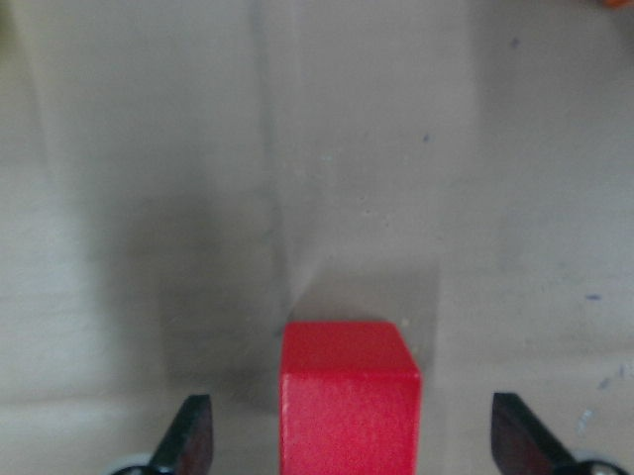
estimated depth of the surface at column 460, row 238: 19 cm.
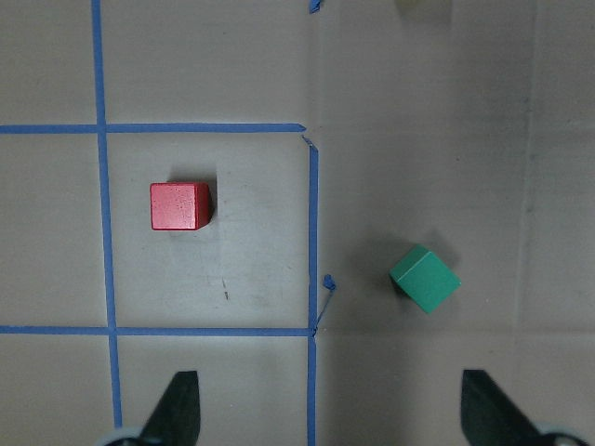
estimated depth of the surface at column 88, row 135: 49 cm.
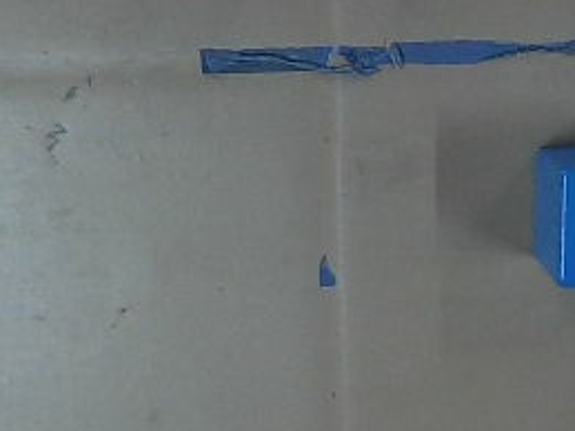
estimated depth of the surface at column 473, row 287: 46 cm.
